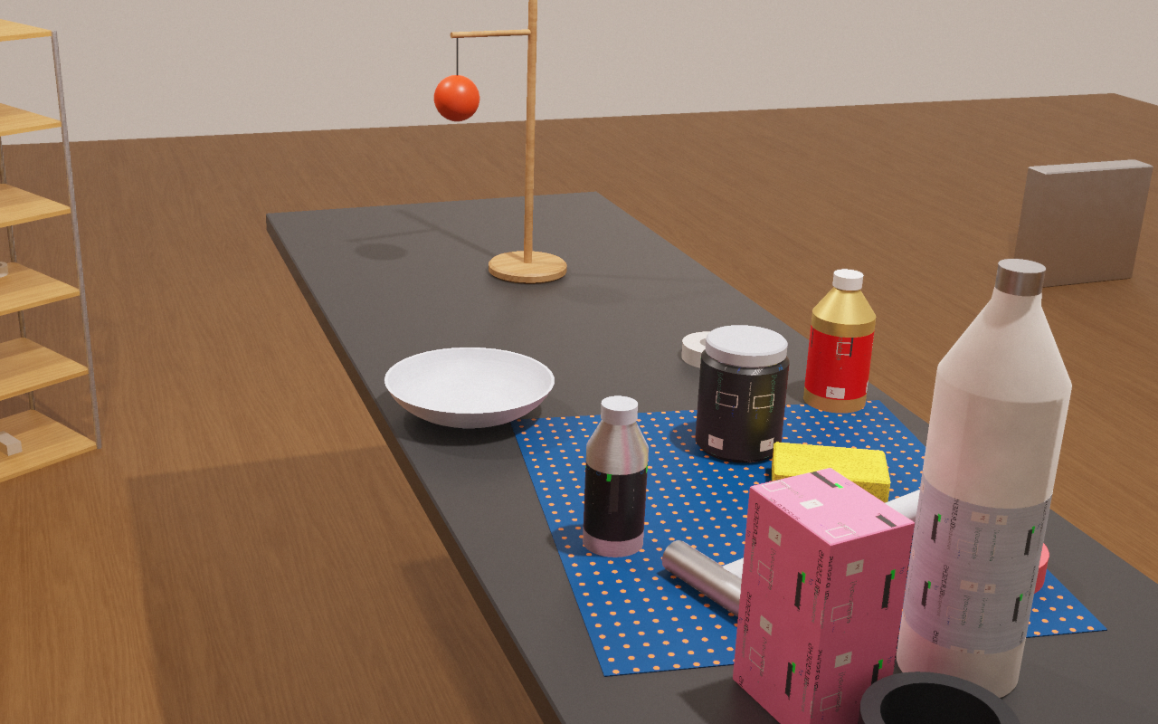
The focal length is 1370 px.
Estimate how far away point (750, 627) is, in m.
0.955
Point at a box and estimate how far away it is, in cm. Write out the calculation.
Pixel: (819, 596)
Edge pixels: (741, 590), (902, 604)
Size in the image = sqrt((902 - 741)**2 + (604 - 590)**2) = 162 px
Physical size ~ 11.0 cm
Depth = focal length * physical size / size in the image = 1370 * 11.0 / 162 = 93.0 cm
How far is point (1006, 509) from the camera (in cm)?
91.4
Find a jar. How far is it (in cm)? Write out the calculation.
Pixel: (742, 393)
Edge pixels: (735, 462), (748, 326)
Size in the image = sqrt((748 - 735)**2 + (462 - 326)**2) = 137 px
Physical size ~ 13.2 cm
Depth = focal length * physical size / size in the image = 1370 * 13.2 / 137 = 132.0 cm
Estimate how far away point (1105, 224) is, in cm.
397.3
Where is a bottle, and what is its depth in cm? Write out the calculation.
Pixel: (615, 481)
Edge pixels: (612, 557), (620, 397)
Size in the image = sqrt((620 - 612)**2 + (557 - 397)**2) = 160 px
Physical size ~ 13.6 cm
Depth = focal length * physical size / size in the image = 1370 * 13.6 / 160 = 116.5 cm
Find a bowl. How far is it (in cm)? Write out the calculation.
Pixel: (469, 385)
Edge pixels: (387, 387), (551, 387)
Size in the image = 551 - 387 = 164 px
Physical size ~ 16.7 cm
Depth = focal length * physical size / size in the image = 1370 * 16.7 / 164 = 139.5 cm
